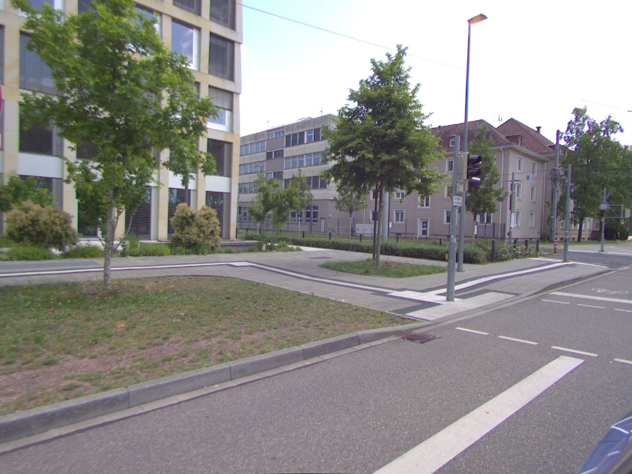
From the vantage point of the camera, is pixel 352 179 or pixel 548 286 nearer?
pixel 548 286

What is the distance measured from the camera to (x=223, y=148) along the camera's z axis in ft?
96.8

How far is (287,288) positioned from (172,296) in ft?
8.59

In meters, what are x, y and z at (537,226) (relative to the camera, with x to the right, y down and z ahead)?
(26.80, -1.25, 48.04)

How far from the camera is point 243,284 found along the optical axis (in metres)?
9.47

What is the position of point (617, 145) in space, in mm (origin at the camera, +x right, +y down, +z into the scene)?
(33059, -9691, 43569)

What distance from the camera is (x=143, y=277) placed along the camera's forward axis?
1026cm

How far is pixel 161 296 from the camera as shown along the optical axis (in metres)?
7.49

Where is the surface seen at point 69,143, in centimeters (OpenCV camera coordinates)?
(-512, -187, 802)

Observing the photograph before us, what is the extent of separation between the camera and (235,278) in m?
10.3

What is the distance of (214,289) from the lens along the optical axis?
8558 mm

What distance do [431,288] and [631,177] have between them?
55952 millimetres

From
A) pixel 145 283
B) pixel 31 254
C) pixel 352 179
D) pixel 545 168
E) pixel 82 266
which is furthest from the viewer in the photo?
pixel 545 168

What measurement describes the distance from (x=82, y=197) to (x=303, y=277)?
8.31 metres

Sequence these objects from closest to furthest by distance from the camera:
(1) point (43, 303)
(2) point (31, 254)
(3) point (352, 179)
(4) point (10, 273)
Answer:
(1) point (43, 303), (4) point (10, 273), (2) point (31, 254), (3) point (352, 179)

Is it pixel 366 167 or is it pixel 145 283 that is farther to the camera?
pixel 366 167

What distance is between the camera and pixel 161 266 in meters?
12.0

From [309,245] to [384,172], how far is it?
33.2 feet

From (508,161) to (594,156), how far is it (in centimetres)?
2156

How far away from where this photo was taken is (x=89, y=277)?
30.9ft

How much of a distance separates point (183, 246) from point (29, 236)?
528 cm

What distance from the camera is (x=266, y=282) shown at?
9.72 metres

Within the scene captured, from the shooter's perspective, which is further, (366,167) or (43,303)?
(366,167)
